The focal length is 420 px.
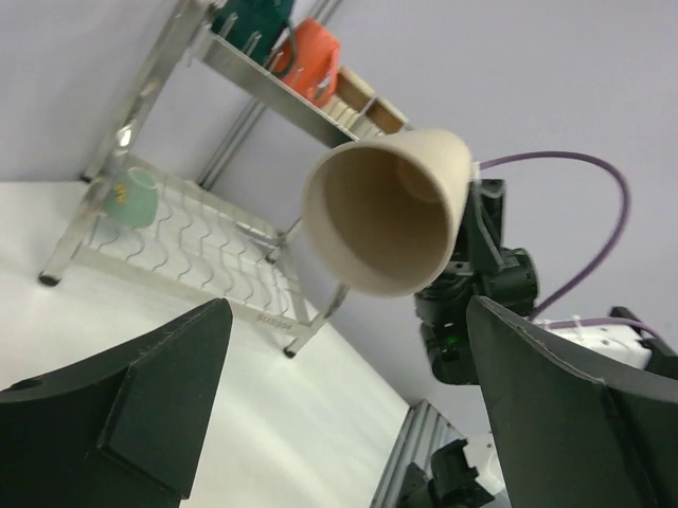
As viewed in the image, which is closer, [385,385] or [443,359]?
[443,359]

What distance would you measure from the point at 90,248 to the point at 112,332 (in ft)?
0.369

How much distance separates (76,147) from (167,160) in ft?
0.694

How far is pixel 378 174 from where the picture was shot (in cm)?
28.7

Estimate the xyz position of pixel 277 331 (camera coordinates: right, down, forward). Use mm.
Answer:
(-123, 141, 755)

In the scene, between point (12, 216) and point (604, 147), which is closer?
point (12, 216)

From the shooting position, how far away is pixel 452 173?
0.234m

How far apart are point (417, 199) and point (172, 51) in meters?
0.331

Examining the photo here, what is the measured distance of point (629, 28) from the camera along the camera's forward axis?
67.6cm

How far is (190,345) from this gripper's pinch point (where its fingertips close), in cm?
5.6

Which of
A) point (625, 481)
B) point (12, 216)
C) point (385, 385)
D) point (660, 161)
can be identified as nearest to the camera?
point (625, 481)

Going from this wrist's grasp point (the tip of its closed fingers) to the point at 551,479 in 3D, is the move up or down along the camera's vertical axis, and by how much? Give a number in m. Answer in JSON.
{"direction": "down", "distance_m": 0.029}

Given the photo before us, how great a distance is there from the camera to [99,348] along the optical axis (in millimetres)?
499

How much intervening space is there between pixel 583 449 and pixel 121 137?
52.3 cm

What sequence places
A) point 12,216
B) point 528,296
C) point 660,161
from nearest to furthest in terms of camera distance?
point 528,296 < point 12,216 < point 660,161

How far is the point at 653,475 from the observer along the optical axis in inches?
2.38

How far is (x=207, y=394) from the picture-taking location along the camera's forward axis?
0.419ft

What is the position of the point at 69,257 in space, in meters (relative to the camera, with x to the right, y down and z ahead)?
(-0.337, 0.004, 0.502)

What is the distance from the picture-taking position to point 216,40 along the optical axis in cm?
42.1

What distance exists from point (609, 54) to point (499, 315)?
787mm

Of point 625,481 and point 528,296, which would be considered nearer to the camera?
point 625,481

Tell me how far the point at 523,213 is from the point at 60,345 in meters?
0.754

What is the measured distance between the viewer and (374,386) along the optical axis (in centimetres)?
83.9

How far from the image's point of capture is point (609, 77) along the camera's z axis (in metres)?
0.697

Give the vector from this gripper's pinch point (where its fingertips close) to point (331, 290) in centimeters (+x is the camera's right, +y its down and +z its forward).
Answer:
(-3.1, 6.3, 80.0)

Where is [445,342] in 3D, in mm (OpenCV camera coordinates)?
(104, 91, 427)

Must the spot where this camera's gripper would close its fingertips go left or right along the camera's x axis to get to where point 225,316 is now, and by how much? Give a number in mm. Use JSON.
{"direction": "left", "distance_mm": 43}
